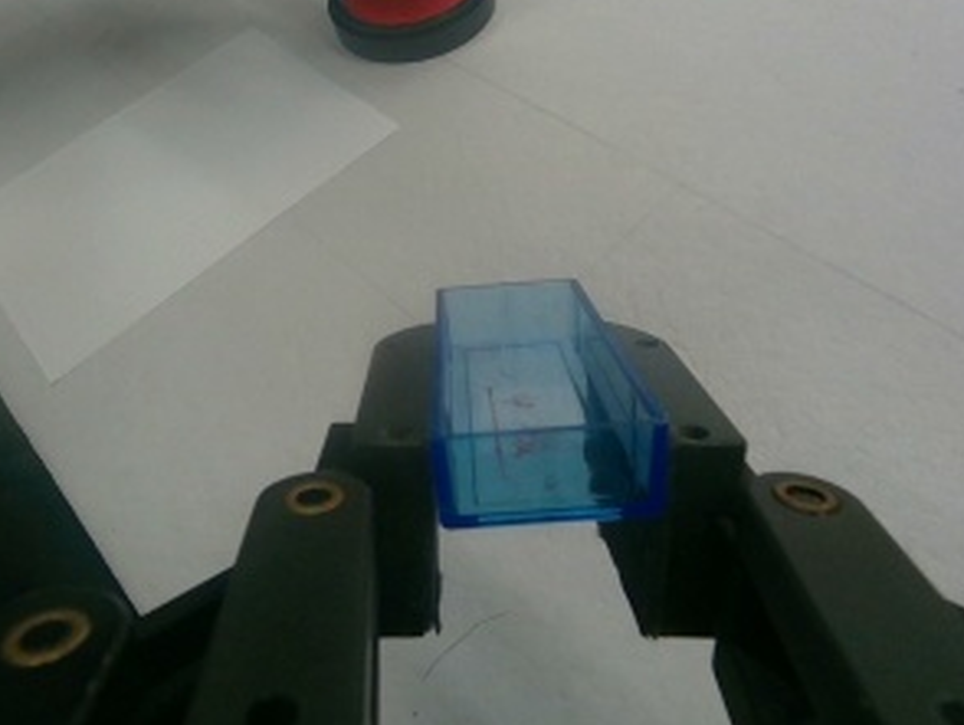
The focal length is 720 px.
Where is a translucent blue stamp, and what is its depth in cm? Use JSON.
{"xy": [552, 428], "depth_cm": 7.5}
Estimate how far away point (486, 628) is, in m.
0.165
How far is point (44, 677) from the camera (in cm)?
5.2
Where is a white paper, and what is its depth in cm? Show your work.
Pixel: (103, 231)
Endpoints: (2, 302), (315, 76)
Span in pixels = √((315 − 2)² + (302 − 76)²) = 386 px
Real span ≈ 14.4 cm
Depth = focal length × real span ÷ span in pixels = 720 × 14.4 ÷ 386 = 26.9 cm
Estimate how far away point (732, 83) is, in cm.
24.7
